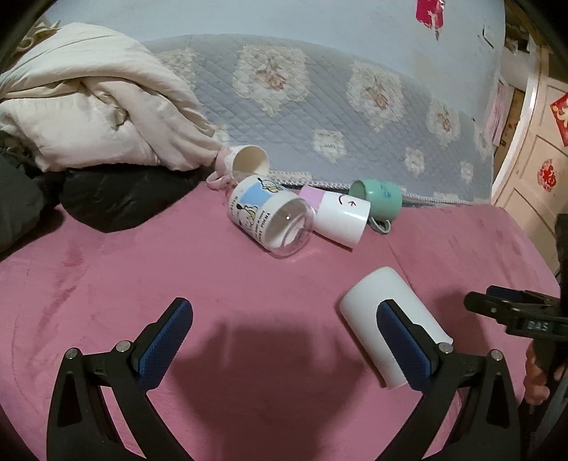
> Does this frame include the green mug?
Yes
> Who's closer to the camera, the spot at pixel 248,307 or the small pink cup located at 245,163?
spot at pixel 248,307
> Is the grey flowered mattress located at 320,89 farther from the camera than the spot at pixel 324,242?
Yes
